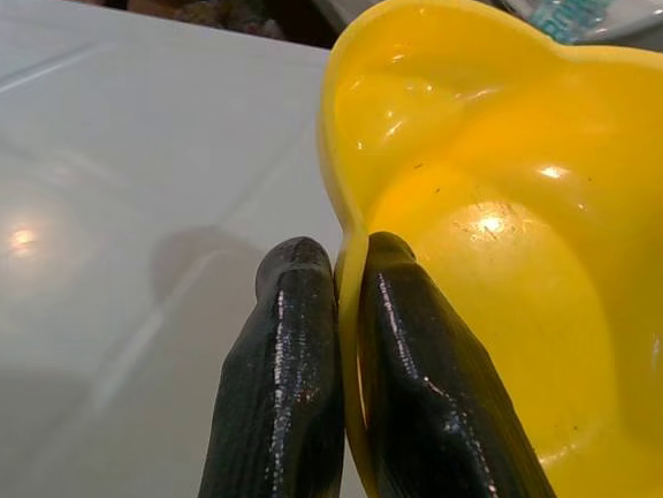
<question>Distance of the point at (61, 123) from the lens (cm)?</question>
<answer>17.3</answer>
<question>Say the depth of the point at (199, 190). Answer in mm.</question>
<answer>186</answer>
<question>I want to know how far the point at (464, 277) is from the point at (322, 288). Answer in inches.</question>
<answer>2.8</answer>
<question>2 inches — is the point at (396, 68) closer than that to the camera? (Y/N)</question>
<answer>N</answer>
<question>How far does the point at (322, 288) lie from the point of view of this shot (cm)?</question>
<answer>7.3</answer>
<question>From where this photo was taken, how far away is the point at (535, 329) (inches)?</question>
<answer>5.3</answer>
